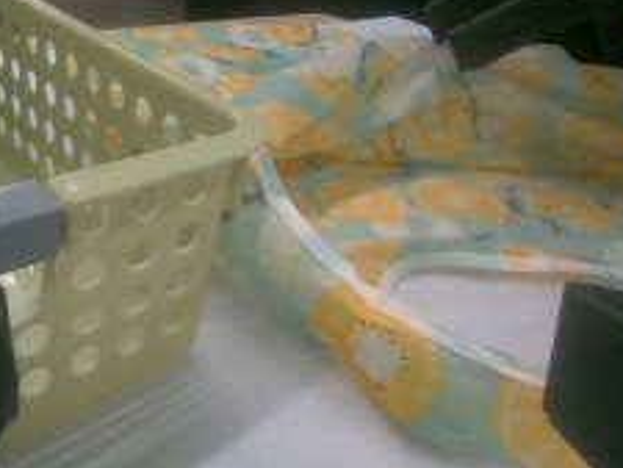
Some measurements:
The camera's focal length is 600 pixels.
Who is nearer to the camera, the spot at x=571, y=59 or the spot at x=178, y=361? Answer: The spot at x=178, y=361 sits closer.
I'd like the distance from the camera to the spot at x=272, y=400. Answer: Somewhere near 7.5 inches.
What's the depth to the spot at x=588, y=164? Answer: 14.8 inches, roughly.
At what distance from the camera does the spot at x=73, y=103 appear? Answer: It's about 8.5 inches away.
